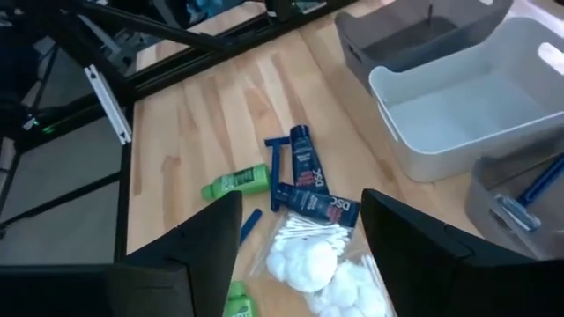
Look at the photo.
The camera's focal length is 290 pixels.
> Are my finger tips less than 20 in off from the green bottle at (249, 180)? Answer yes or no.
yes
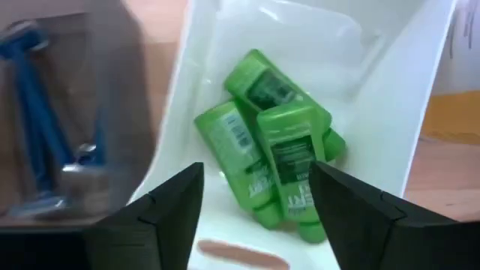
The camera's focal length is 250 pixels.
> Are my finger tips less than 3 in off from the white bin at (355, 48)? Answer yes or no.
no
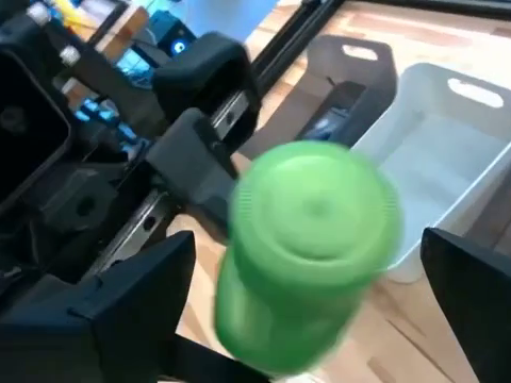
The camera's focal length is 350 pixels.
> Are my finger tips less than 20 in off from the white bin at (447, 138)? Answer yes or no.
yes
